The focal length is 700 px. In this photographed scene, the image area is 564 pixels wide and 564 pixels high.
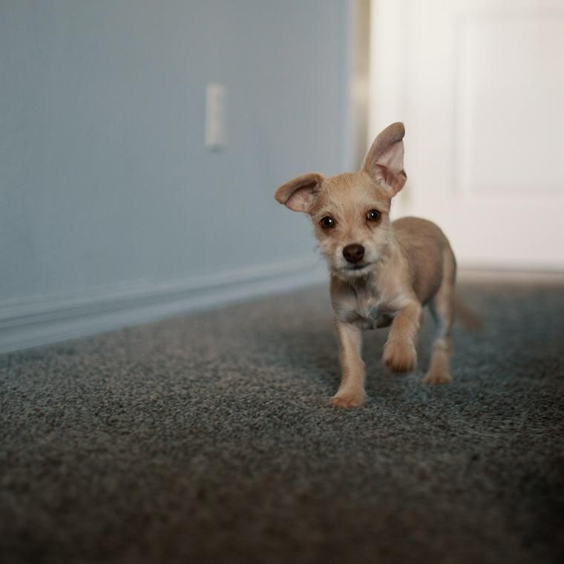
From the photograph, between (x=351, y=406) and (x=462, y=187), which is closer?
(x=351, y=406)

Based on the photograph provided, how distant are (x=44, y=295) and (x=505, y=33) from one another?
9.40 ft

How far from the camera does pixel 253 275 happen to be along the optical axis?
9.07 feet

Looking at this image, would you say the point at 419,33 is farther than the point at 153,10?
Yes

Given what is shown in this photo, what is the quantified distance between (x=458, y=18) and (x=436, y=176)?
839 millimetres

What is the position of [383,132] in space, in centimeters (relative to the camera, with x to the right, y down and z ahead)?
(19, -28, 131)

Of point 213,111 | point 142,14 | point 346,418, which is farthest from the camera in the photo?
point 213,111

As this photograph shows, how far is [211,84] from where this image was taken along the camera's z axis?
95.8 inches

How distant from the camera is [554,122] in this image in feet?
11.8

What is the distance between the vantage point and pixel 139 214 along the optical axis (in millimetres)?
2115

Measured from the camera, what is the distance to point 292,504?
81 centimetres

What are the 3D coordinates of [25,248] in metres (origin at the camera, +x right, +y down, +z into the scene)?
(-0.62, -0.08, 1.69)

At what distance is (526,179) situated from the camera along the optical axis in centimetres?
364

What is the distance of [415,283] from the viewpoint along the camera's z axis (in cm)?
141

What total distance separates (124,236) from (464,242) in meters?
2.25

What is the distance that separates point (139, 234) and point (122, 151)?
0.25m

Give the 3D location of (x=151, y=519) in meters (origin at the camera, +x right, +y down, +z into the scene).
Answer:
(-0.14, 0.26, 0.77)

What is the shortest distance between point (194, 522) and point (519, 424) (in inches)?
23.9

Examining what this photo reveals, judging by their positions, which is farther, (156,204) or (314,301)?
(314,301)

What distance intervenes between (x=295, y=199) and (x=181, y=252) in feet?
3.32

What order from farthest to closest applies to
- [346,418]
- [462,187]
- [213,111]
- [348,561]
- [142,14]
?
[462,187] → [213,111] → [142,14] → [346,418] → [348,561]

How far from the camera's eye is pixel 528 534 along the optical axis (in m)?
0.74

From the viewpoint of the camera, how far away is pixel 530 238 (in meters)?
3.65
